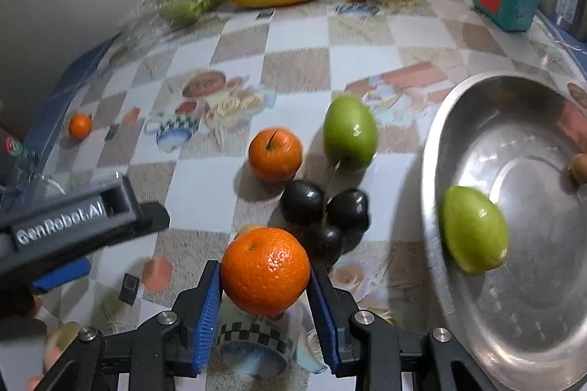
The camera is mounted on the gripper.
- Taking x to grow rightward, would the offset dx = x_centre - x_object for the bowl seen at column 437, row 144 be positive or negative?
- Negative
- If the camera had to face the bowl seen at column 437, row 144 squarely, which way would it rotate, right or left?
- Right
